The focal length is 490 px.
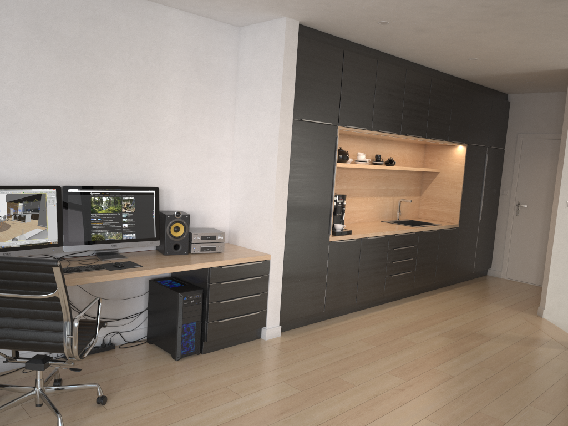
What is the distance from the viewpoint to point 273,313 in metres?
4.28

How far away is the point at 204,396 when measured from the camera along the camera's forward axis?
321 cm

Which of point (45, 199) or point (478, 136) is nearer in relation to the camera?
point (45, 199)

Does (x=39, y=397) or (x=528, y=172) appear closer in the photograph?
(x=39, y=397)

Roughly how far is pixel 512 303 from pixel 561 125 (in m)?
2.61

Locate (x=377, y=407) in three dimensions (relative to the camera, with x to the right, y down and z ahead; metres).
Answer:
(0.61, 1.27, 3.20)

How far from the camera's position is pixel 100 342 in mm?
3826

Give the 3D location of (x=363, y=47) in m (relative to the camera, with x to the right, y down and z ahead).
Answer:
(0.77, -1.60, 4.76)

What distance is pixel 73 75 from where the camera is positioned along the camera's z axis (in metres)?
3.45

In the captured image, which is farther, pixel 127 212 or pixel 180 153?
pixel 180 153

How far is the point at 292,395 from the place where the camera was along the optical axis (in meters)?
3.29

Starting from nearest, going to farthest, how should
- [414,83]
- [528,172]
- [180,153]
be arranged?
[180,153], [414,83], [528,172]

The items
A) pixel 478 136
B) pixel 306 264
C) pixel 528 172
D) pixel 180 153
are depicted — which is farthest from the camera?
pixel 528 172

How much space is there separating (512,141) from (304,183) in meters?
4.28

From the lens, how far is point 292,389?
3.37m

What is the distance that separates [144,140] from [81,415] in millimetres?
2026

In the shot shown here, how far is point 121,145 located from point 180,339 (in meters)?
1.54

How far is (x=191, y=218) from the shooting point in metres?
4.29

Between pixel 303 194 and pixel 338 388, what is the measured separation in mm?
1675

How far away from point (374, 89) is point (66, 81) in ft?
9.32

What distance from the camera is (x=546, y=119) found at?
682cm

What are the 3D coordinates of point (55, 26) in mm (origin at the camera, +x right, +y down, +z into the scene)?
(-1549, -1263, 3329)

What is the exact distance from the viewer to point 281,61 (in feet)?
13.2
